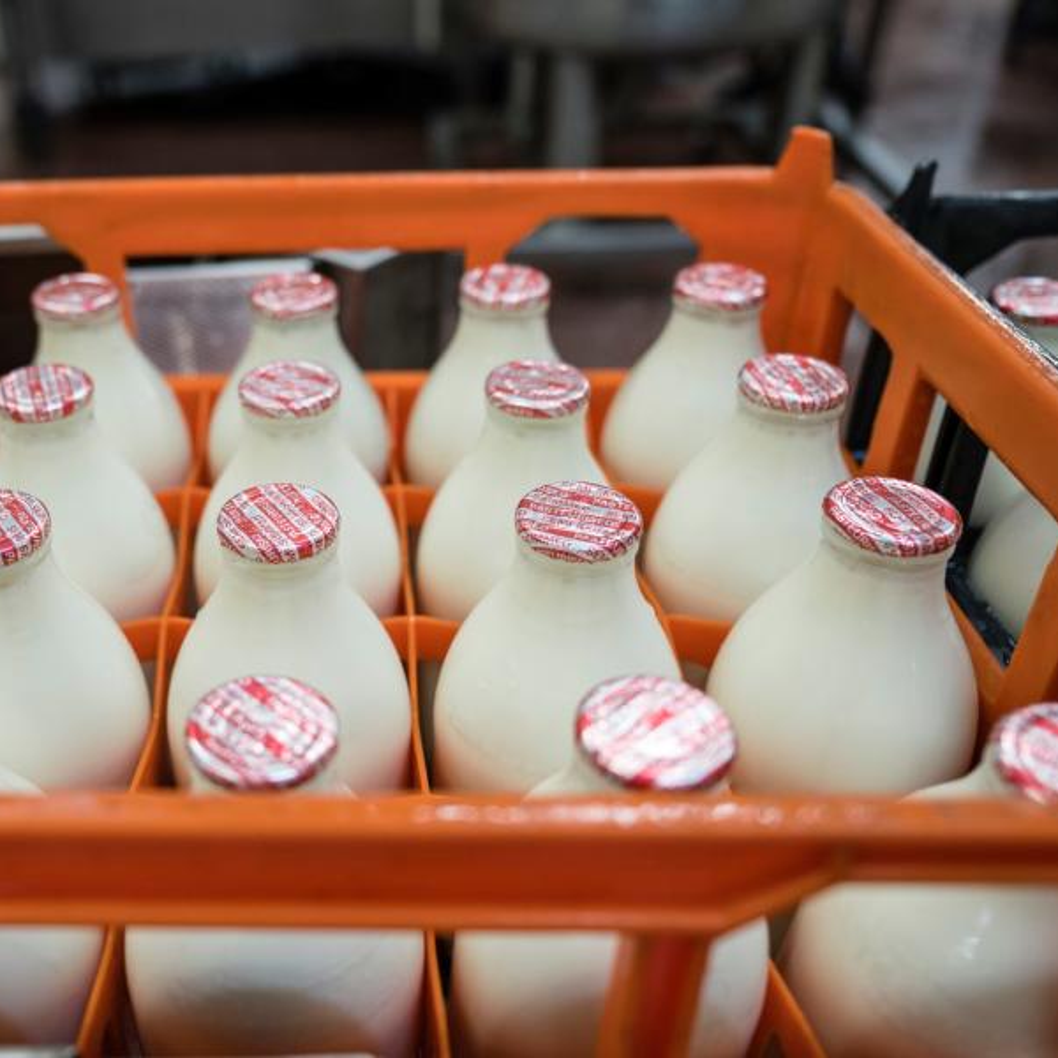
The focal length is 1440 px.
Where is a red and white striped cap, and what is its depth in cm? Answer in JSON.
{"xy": [261, 734], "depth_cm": 36.7}
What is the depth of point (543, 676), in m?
0.448
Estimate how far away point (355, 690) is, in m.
0.459
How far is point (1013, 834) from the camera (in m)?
0.305
